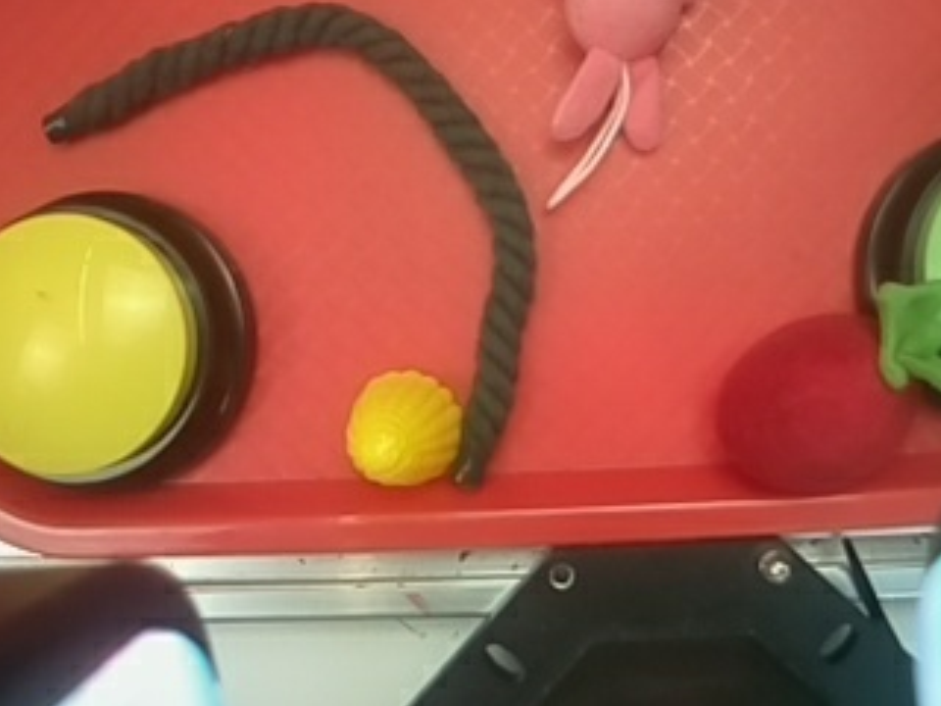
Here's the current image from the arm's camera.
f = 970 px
(1) In image coordinates where x increases rightward, what sign, negative or positive, does the horizontal displacement from the red plush strawberry at [818, 401] to the yellow button at [74, 339] have? Format: JSON
Solution: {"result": "negative"}
(2) If the photo were cut along a vertical line running between the yellow button at [74, 339] and the red plush strawberry at [818, 401], which piece would hold the yellow button at [74, 339], the left or right one? Format: JSON
Solution: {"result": "left"}
